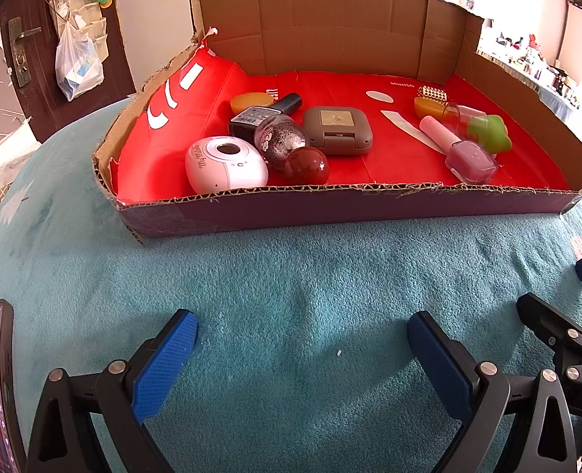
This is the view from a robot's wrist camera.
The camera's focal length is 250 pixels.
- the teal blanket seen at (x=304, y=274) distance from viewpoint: 12 centimeters.
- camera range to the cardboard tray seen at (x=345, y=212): 12 centimeters.
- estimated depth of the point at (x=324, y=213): 12 centimeters.
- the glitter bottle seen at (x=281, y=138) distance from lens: 15 centimeters.
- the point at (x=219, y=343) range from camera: 10 centimeters.
